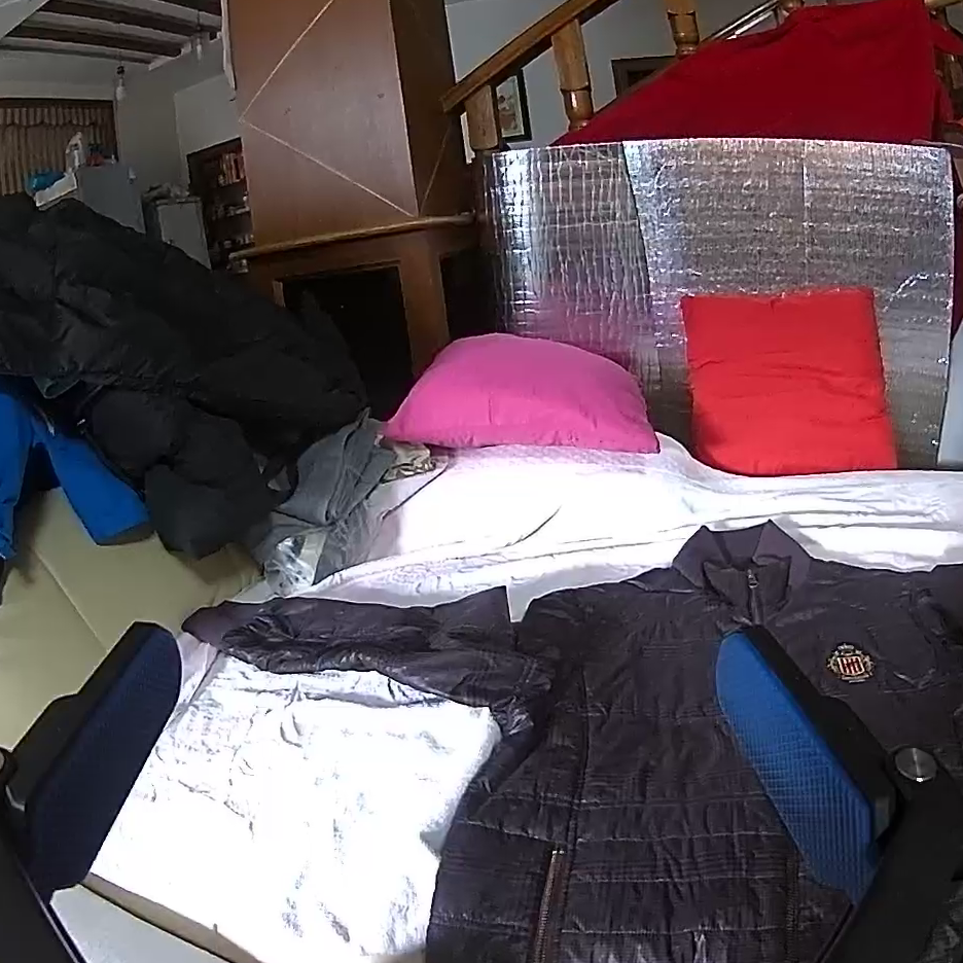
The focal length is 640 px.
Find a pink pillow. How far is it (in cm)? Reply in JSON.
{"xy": [490, 387], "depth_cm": 93.1}
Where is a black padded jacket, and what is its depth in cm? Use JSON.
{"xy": [628, 912], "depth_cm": 32.2}
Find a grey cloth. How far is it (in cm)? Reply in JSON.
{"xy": [319, 531], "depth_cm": 85.0}
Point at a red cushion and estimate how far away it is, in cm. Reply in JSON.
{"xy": [782, 373], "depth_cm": 105.8}
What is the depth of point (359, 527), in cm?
91.2
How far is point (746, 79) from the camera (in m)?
1.007
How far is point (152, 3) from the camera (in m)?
3.194
